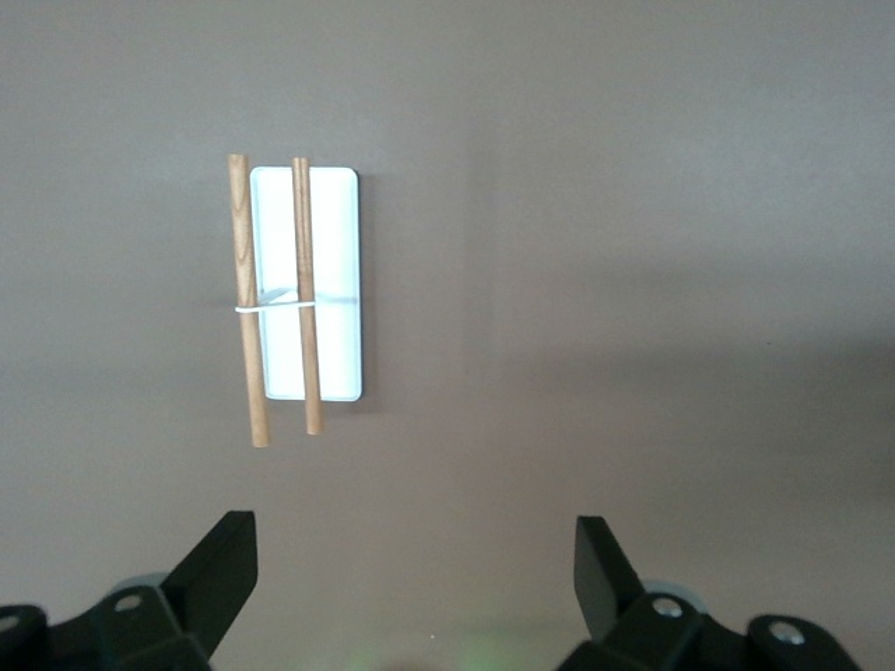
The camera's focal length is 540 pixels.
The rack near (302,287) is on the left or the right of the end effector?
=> Left.
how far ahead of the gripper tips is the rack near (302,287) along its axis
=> About 11.8 in.
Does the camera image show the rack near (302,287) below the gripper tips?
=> No.
